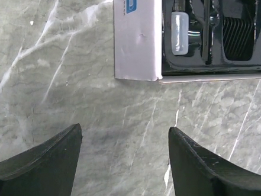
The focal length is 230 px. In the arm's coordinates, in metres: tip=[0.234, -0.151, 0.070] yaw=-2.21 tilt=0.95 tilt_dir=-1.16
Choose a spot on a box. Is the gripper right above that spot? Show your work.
Box: at (140, 42)
Spot straight below the gripper: (87, 117)
Error right in the image ≈ 0.021 m
Error up in the image ≈ 0.059 m
Image right, in the arm's axes = (cos(yaw), sin(yaw)) = (cos(-2.21), sin(-2.21)) = (-0.597, -0.803)
Image up, in the arm's axes = (-sin(yaw), cos(yaw)) = (0.803, -0.597)
Move = error right × image right + error up × image up = 0.021 × (-0.597, -0.803) + 0.059 × (0.803, -0.597) = (0.035, -0.052) m
New position = tip + move = (0.234, -0.151) + (0.035, -0.052) = (0.269, -0.203) m
Length of the move = √(0.035² + (-0.052)²) = 0.063 m
Lined up (within 0.02 m)? 0.063 ≥ 0.02, so no
